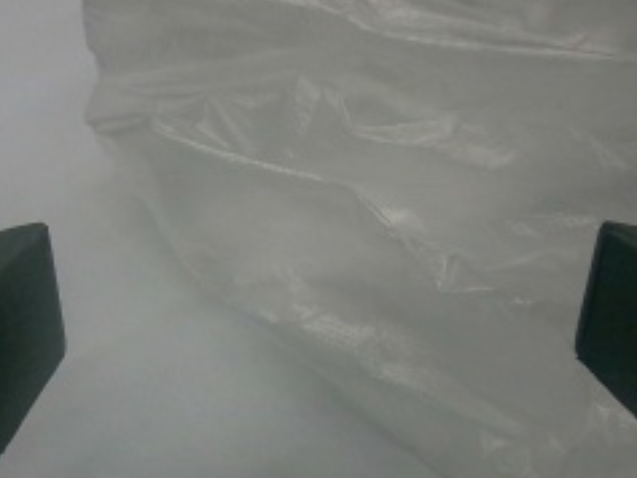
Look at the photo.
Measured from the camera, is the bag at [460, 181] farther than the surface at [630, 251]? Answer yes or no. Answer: Yes
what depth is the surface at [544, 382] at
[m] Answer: 0.127 meters
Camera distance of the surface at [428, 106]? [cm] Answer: 12.1 centimeters
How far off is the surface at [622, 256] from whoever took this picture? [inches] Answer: 3.3 inches
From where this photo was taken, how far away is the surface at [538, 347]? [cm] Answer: 13.0 centimeters
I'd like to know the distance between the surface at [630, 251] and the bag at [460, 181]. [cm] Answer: 5.1 centimeters
